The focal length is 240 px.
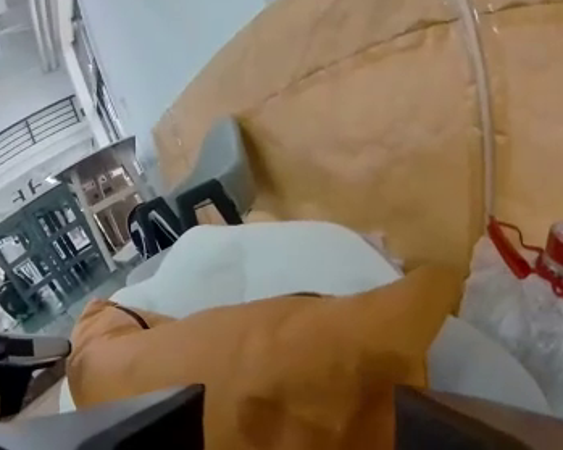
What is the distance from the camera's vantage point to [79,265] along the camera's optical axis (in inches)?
67.48

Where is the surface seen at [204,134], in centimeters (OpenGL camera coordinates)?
(-32.0, 38.1, -98.6)

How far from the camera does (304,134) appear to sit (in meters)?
0.64

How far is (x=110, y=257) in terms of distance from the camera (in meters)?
1.45

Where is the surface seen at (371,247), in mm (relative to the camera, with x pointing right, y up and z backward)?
(101, -23, -259)

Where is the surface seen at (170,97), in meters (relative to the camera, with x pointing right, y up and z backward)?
(-0.579, 0.684, -1.185)

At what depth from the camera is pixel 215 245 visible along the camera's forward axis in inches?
14.49

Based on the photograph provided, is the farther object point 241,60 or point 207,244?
point 241,60

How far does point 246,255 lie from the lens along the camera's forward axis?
0.34 metres

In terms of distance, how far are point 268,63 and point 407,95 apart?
0.38 meters

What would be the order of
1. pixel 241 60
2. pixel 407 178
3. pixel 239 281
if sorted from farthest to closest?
1. pixel 241 60
2. pixel 407 178
3. pixel 239 281

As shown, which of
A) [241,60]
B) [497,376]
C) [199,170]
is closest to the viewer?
[497,376]

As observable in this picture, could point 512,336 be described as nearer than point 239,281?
Yes

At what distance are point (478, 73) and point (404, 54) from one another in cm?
13.5

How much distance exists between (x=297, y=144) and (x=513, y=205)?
0.53 metres

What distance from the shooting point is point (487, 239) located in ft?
0.97

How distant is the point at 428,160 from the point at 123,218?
106.10 inches

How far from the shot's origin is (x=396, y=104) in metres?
0.44

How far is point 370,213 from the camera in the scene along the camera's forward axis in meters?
0.60

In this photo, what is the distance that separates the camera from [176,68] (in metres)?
1.01

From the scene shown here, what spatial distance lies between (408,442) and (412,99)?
51.6 cm

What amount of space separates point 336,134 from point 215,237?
0.39 metres

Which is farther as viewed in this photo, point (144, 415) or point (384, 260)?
point (384, 260)
